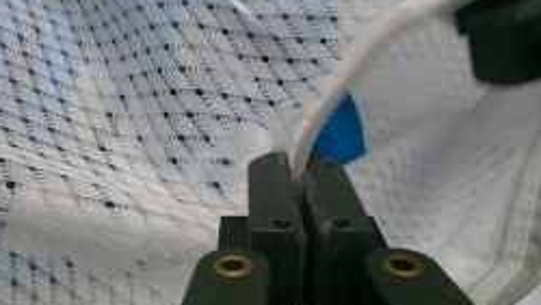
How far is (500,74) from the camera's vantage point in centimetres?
12.2

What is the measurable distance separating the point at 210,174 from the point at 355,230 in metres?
0.093

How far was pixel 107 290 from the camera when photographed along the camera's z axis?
0.508 feet

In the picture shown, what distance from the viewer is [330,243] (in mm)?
75

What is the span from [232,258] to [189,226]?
0.086 meters

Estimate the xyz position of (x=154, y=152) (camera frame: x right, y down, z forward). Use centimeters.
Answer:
(-4.2, 0.0, 16.9)

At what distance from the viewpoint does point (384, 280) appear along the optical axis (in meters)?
0.068

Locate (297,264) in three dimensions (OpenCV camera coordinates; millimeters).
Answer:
(4, 19, 78)

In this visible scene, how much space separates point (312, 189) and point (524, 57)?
64 millimetres

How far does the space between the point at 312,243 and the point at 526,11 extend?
0.250ft

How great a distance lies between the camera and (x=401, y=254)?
73mm

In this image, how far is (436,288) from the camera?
0.066 metres

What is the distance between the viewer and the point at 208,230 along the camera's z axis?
0.156 m

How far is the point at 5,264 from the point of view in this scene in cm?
15.1

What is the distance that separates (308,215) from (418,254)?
23 mm

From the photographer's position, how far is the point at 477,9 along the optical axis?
14.2 centimetres

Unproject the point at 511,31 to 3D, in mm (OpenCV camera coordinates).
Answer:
(55, -27, 110)

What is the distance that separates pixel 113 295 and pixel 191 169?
0.165 feet
